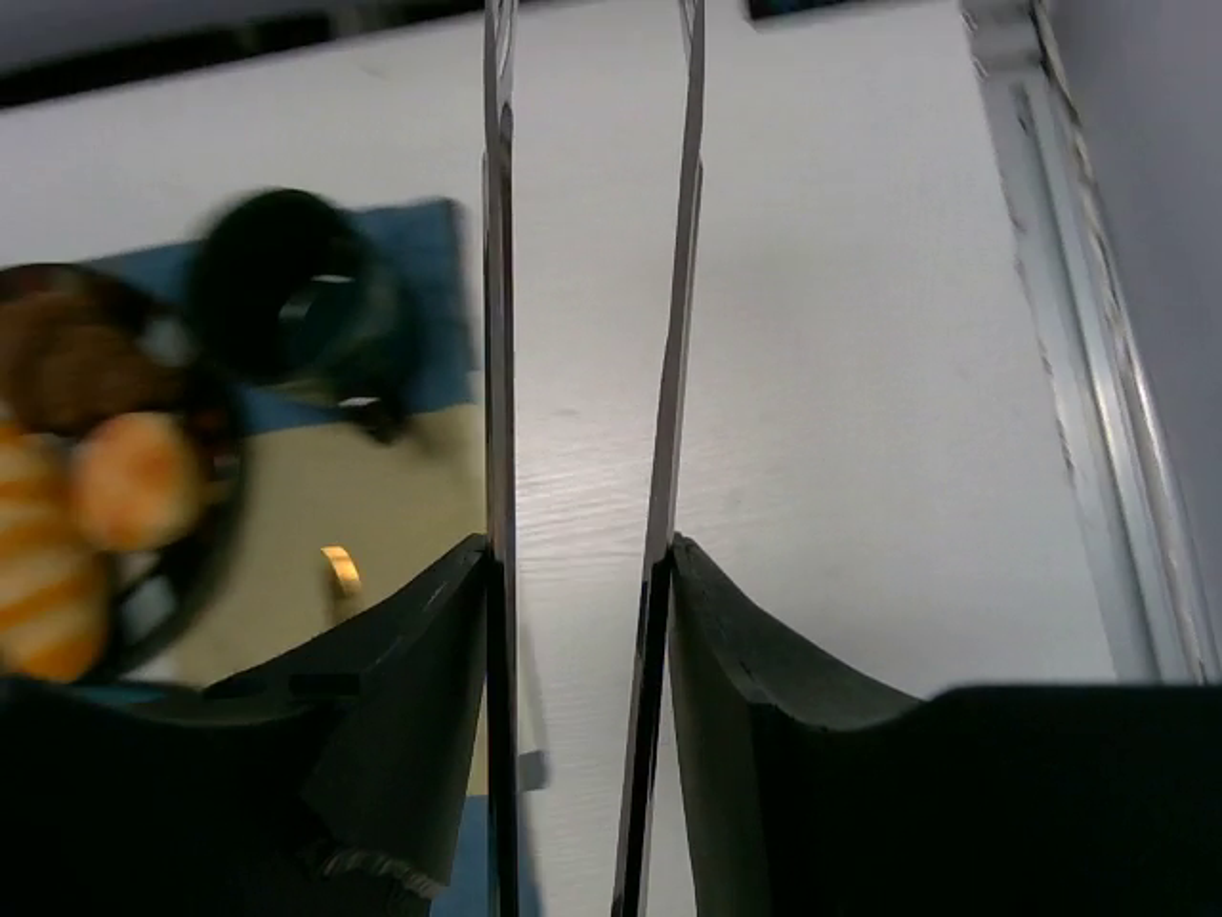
- At what distance from the camera does the round plate appear? I need it in mm. No need to be exact. Say it as you would aloud.
- Three hundred seventy-seven millimetres
- At what distance from the camera does the round bun near x=138, y=482 appear? I need it in mm. No need to be exact. Say it as you would aloud.
- Three hundred fifty-one millimetres
- What's the actual width across the round bun near x=138, y=482? I need it in mm. No need to be exact. Say it as you would aloud.
- Fifty-nine millimetres
